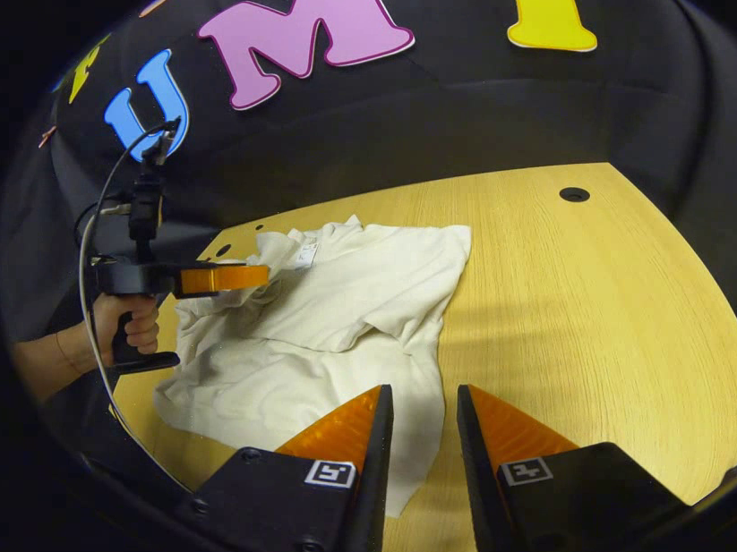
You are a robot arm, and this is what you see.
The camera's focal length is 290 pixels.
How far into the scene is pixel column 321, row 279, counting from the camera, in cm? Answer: 45.5
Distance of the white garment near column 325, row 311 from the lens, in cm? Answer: 38.9
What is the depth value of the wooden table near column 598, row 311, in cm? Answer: 23.3
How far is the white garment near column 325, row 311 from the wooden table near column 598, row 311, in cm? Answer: 34.0
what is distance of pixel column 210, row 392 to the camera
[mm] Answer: 324
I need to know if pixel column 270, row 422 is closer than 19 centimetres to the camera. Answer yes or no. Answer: no
